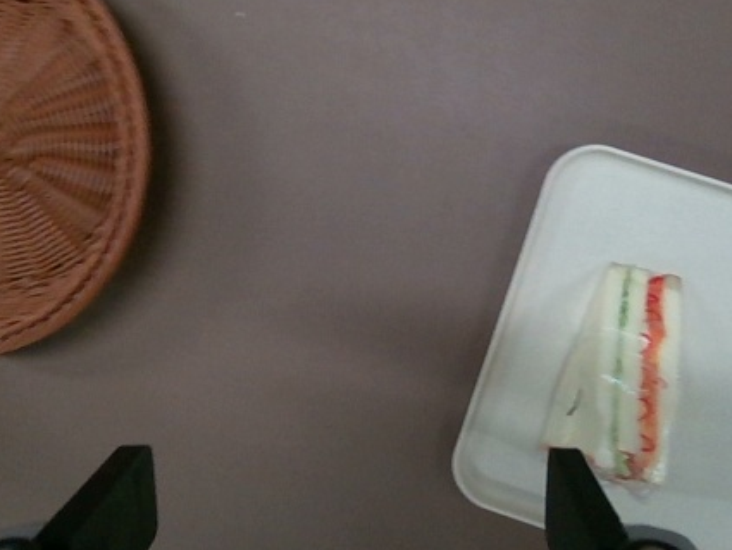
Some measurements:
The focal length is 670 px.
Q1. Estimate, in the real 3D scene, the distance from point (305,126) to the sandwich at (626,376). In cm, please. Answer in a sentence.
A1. Measured in 3D, the distance from point (305,126) to the sandwich at (626,376) is 26.7 cm.

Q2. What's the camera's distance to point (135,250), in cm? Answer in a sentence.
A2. Seen from the camera, point (135,250) lies at a depth of 50.5 cm.

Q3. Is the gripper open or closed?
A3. open

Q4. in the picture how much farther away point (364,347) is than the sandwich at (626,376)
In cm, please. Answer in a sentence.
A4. Taking the sandwich at (626,376) as the reference, point (364,347) is farther away by 9.9 cm.

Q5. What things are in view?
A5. woven basket, white tray, wrapped sandwich, gripper fingers

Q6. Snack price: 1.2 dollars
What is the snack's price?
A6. 1.2 dollars

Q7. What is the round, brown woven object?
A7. a wicker basket

